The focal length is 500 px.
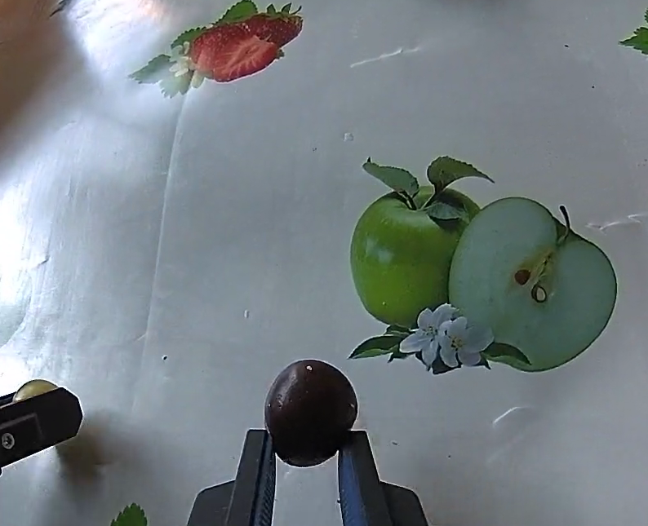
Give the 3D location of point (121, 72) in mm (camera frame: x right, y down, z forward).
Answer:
(-117, -115, 265)

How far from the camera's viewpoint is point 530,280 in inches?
6.07

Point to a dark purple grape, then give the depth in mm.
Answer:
(311, 412), 115 mm

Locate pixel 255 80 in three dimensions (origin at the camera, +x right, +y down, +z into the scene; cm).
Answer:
(-3.2, -8.8, 22.9)

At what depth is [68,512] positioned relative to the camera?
157mm

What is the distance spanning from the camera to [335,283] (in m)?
0.174

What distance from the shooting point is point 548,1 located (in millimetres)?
218

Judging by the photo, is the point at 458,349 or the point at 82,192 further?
the point at 82,192

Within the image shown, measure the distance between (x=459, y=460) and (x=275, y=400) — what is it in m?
0.058

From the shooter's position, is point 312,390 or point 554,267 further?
point 554,267

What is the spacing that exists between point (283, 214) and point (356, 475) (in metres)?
0.115

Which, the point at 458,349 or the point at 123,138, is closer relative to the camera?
the point at 458,349

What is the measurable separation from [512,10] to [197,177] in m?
0.176

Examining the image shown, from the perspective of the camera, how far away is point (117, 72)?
26.5cm

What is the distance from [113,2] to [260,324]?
0.924 ft

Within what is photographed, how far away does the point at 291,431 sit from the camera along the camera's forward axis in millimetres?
116

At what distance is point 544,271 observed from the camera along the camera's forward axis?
0.154 metres

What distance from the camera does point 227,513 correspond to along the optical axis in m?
0.085
